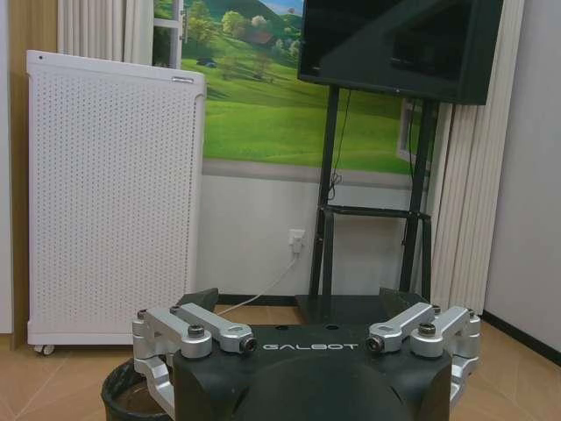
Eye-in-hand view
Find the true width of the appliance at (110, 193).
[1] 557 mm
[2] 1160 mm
[1]
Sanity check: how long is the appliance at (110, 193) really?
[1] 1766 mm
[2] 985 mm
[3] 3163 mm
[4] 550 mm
[2]
